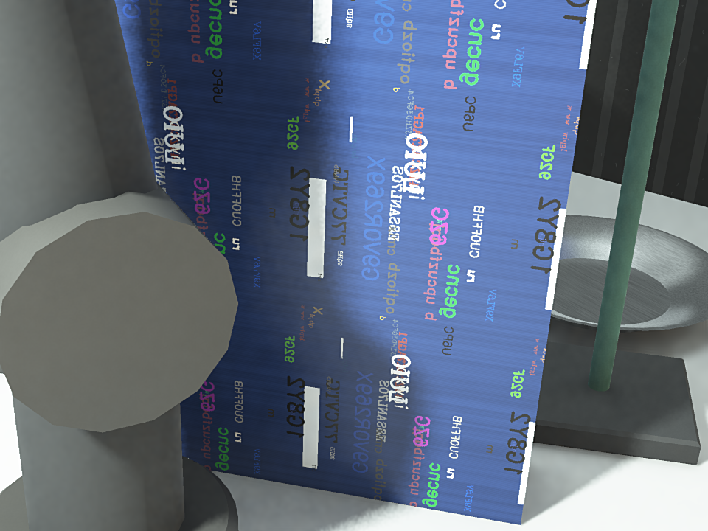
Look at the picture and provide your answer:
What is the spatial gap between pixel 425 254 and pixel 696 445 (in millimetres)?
201

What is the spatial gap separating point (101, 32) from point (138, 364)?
4.48 inches

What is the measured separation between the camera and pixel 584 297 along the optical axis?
70.5 cm

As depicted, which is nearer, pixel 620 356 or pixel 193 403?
pixel 193 403

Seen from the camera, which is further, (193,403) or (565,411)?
(565,411)

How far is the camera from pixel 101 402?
14.28 inches

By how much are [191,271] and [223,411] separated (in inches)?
6.59

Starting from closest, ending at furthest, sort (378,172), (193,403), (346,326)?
(378,172) → (346,326) → (193,403)

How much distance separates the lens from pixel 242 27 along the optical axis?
42.3cm

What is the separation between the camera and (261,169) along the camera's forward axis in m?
0.449

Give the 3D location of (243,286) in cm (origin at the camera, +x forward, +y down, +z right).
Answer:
(47.6, 1.0, -5.0)

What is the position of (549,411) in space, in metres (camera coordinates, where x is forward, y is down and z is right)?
(0.562, 0.079, 0.106)

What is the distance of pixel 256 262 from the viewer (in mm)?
469

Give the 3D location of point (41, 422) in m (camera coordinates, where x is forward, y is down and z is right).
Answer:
(0.386, 0.058, -0.116)

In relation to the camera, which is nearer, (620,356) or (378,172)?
(378,172)

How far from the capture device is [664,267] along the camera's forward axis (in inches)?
29.13

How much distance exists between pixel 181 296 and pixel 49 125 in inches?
2.90

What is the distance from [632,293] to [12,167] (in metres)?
0.487

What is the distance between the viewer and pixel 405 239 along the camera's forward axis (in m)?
0.448

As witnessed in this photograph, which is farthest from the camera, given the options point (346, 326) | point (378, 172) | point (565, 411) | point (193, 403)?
point (565, 411)

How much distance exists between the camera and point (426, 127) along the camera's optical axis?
42.4 centimetres

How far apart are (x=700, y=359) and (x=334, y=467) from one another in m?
0.266

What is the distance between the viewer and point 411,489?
0.506 meters
